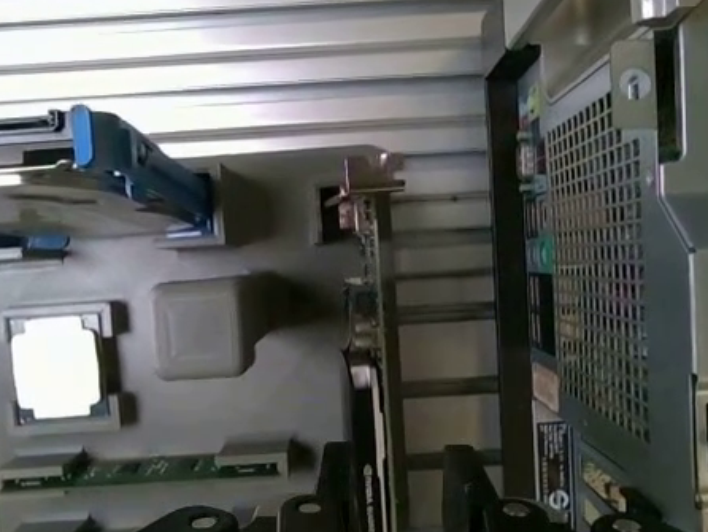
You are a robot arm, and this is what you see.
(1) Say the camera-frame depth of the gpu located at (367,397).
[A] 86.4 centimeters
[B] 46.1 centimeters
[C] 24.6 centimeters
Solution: [C]
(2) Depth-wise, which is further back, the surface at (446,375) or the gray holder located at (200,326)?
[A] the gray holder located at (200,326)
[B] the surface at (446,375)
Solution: [B]
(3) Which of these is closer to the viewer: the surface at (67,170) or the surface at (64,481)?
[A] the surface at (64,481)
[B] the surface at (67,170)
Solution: [B]
